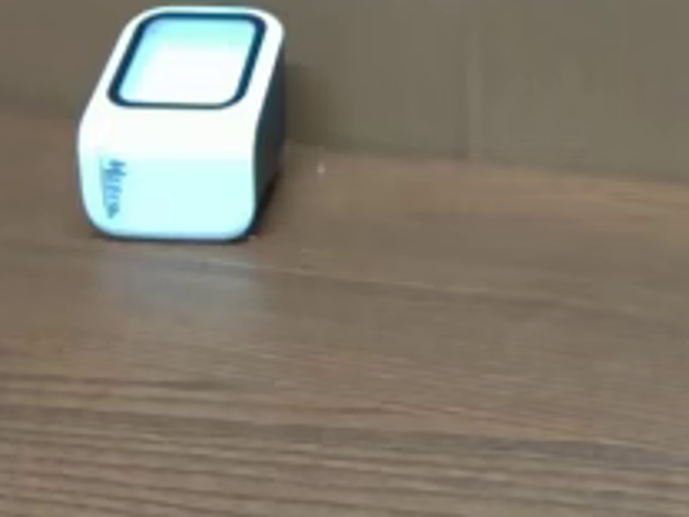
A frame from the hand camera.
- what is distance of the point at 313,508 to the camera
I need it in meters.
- 0.378 m.
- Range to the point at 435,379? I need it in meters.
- 0.445 m.
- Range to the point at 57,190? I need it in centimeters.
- 63.3 cm.
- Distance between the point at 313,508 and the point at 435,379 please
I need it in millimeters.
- 91 mm.
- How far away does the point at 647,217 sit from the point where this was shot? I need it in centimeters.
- 57.0 cm.
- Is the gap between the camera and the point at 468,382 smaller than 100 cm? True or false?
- True.
